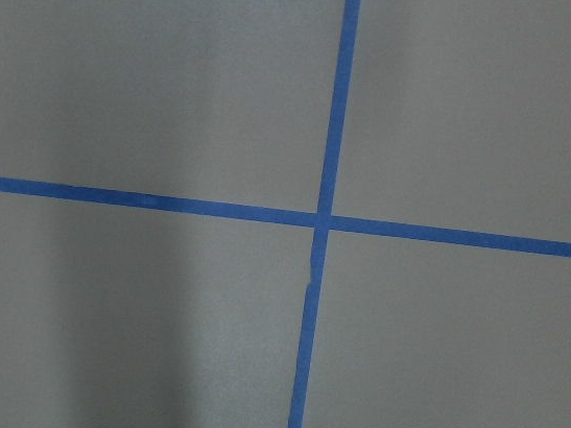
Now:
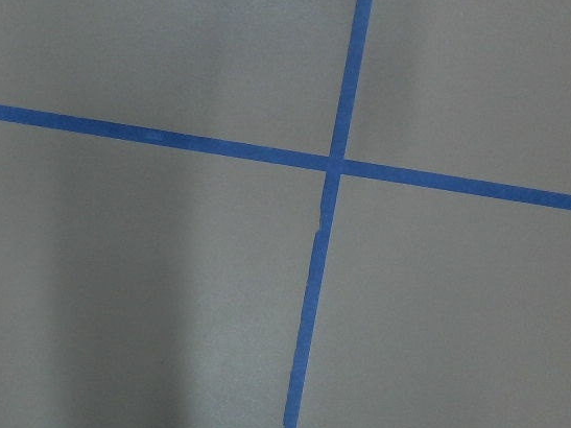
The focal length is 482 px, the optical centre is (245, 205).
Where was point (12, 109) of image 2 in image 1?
[11, 180]
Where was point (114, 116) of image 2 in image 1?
[109, 183]
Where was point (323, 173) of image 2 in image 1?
[311, 229]
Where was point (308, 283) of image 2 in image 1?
[301, 333]
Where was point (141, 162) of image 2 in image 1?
[137, 225]
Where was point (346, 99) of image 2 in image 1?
[330, 158]
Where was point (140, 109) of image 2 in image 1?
[134, 175]
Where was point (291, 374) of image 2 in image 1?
[289, 419]
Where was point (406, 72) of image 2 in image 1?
[388, 130]
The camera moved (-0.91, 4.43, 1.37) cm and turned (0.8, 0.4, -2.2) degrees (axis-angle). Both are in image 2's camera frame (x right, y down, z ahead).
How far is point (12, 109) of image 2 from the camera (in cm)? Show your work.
Same point in image 1: (11, 180)
Lens distortion: small
Without the rotation = (11, 180) rotated by (-0.8, -0.4, 2.2) degrees = (8, 178)
Shift in y = 178 - 109 = 69 px
Pixels from centre = 178 - 205 = -27 px
Depth = (focal length · move down - pixels from centre · move ahead) / shift = (482 · 4.43 - (-27) · 1.37) / 69 = (2135.26 - (-36.99)) / 69 = 2172.25 / 69 = 31.5 cm
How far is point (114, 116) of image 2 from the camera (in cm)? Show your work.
Same point in image 1: (109, 183)
Lens distortion: small
Without the rotation = (109, 183) rotated by (-0.8, -0.4, 2.2) degrees = (106, 184)
Shift in y = 184 - 116 = 68 px
Pixels from centre = 184 - 205 = -21 px
Depth = (focal length · move down - pixels from centre · move ahead) / shift = (482 · 4.43 - (-21) · 1.37) / 68 = (2135.26 - (-28.77)) / 68 = 2164.03 / 68 = 31.8 cm
